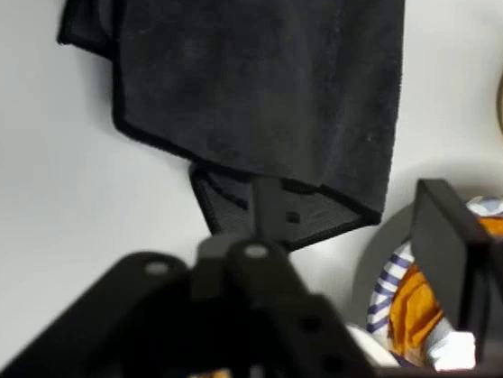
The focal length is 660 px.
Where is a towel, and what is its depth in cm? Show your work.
Pixel: (234, 2)
Endpoints: (113, 107), (402, 35)
Size in the image = √((402 - 113)² + (107 - 35)²) = 298 px
Physical size ≈ 16.5 cm
Distance from the camera = focal length × physical size / size in the image = 660 × 16.5 / 298 = 36.5 cm
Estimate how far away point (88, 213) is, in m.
0.382
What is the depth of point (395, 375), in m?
0.097
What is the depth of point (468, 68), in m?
0.395
